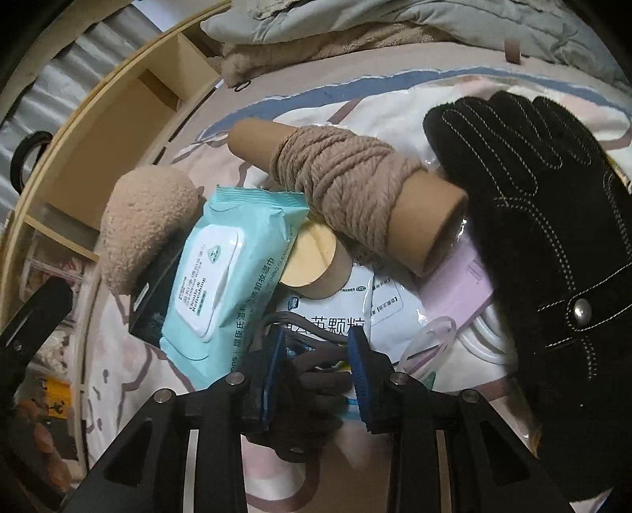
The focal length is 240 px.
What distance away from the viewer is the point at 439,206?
3.10 inches

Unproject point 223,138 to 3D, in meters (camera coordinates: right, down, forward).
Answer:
(-0.134, -0.189, 0.290)

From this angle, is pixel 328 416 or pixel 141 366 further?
pixel 141 366

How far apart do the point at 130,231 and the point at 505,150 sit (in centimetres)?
27.6

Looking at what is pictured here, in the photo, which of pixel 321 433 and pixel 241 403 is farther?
pixel 321 433

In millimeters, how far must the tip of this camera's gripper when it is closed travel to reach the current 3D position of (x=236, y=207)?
89

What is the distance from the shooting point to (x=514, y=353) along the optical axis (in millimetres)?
88

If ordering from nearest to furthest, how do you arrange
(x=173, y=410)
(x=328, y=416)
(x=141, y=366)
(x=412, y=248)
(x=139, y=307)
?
(x=173, y=410) < (x=412, y=248) < (x=328, y=416) < (x=139, y=307) < (x=141, y=366)

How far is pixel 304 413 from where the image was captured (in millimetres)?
103

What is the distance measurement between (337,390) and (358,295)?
5.2 centimetres

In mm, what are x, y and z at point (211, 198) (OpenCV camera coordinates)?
(-76, -53, 159)

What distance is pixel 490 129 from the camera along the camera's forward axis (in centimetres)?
8.9

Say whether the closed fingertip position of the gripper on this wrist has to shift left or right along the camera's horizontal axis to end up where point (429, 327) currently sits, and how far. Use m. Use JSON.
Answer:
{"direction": "right", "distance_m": 0.054}

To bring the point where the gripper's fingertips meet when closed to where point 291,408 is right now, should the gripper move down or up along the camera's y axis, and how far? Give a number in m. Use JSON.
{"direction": "down", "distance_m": 0.025}

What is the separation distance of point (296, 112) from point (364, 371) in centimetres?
26.1

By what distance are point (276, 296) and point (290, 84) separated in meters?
0.394

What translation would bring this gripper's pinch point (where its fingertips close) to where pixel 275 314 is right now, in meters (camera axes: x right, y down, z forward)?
(-0.026, -0.011, 0.013)

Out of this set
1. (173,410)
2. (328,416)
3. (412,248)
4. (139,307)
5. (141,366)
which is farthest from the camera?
(141,366)

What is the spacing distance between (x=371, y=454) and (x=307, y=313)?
9.2 cm

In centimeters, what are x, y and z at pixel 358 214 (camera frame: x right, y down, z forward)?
(1.7, -2.3, 9.7)

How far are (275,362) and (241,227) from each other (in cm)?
7.4

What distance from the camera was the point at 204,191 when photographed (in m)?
0.268

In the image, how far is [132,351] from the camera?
23.0 centimetres

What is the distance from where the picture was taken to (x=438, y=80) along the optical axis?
0.136m

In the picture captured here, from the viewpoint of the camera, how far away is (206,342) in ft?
0.382

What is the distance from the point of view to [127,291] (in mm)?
185
